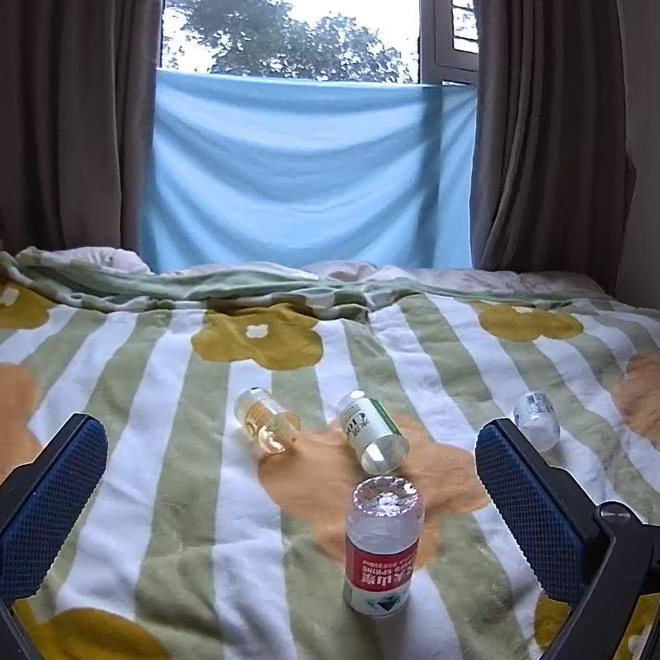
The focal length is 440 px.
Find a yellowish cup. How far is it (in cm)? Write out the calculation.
Position in the image: (266, 421)
Edge pixels: (249, 438), (280, 405)
Apparent size = sqrt((280 - 249)^2 + (438 - 405)^2) = 45 px
Real size ≈ 6.2 cm
Distance = focal length * real size / apparent size = 440 * 6.2 / 45 = 60.6 cm
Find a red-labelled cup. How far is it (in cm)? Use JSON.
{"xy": [382, 546], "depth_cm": 29.0}
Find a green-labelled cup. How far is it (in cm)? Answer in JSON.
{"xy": [372, 433], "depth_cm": 54.3}
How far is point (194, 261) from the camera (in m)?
1.29
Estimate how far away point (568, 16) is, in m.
1.06
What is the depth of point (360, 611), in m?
0.33
